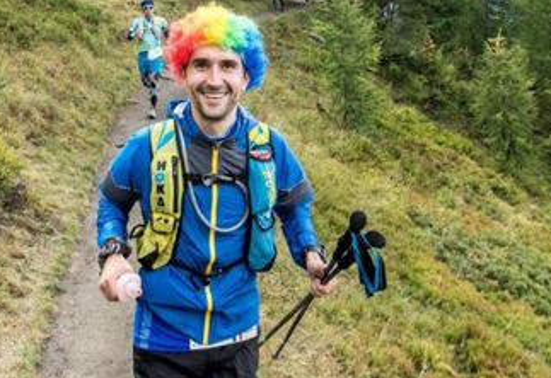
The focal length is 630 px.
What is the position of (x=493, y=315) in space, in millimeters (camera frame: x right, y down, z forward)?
(3724, 2160, 10269)

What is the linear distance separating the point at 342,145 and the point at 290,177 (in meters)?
13.3

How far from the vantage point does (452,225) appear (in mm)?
14213

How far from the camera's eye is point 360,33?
705 inches

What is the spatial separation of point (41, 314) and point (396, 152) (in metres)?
12.9

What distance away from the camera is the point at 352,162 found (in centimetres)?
1628

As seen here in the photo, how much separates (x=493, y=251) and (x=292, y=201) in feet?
36.5

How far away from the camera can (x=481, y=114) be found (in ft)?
69.7

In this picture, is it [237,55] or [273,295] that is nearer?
[237,55]

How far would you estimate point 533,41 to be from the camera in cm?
2447

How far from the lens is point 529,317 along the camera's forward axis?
1073cm

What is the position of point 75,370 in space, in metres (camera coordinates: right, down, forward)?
(-1.74, 1.64, 6.31)

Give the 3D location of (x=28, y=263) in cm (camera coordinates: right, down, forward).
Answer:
(-272, 82, 794)

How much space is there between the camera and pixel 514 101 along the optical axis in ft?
67.0

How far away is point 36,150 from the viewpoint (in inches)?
441

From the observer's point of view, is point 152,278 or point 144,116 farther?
point 144,116

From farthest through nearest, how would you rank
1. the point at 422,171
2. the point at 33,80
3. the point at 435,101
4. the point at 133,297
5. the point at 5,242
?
the point at 435,101
the point at 422,171
the point at 33,80
the point at 5,242
the point at 133,297

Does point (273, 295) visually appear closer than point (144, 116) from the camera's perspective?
Yes

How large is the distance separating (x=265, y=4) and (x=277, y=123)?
20.6 metres

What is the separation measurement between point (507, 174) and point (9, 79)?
15.0 meters

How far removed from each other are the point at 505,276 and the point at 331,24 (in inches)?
373

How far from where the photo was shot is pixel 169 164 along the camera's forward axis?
3463 mm

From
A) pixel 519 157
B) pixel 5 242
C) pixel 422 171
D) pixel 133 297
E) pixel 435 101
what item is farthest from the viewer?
pixel 435 101
